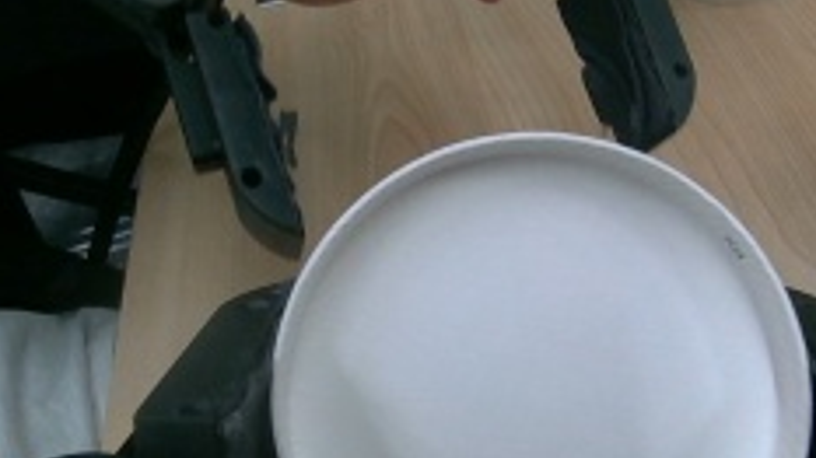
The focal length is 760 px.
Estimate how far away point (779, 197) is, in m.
0.27
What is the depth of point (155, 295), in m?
0.32
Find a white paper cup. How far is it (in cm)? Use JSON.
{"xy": [541, 403], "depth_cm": 7.9}
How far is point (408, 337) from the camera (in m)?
0.08
